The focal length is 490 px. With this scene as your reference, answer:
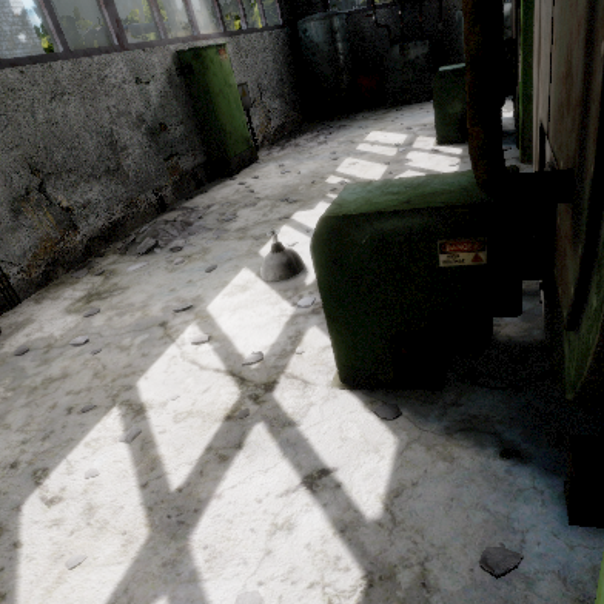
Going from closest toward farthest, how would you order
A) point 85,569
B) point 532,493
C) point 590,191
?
point 590,191
point 532,493
point 85,569

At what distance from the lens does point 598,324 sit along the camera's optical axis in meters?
1.58

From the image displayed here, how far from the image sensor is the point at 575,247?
182 centimetres

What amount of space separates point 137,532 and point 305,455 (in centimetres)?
109

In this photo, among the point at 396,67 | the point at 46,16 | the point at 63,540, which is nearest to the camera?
the point at 63,540

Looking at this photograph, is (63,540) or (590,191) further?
(63,540)

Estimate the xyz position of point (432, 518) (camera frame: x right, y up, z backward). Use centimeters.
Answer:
(70, -117, -250)

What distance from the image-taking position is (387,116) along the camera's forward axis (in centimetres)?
1436

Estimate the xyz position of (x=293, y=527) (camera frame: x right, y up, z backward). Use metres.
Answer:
(-0.04, -1.27, -2.68)

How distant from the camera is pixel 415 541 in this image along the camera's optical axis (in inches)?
94.8

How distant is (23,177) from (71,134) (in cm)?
118

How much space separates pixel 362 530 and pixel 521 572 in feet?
2.67

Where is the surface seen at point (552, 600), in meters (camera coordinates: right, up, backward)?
(1.11, -1.32, -1.99)

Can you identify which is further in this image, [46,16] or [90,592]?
[46,16]

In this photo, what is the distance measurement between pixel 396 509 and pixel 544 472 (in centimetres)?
86

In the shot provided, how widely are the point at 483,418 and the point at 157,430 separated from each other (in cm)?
237

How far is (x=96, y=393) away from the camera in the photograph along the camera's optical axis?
444 centimetres

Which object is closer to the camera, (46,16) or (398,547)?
(398,547)

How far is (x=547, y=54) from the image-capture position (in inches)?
112

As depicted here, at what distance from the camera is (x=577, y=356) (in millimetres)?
2036

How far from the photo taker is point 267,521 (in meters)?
2.76

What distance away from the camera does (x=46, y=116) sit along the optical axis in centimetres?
755

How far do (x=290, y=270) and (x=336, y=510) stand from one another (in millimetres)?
3388
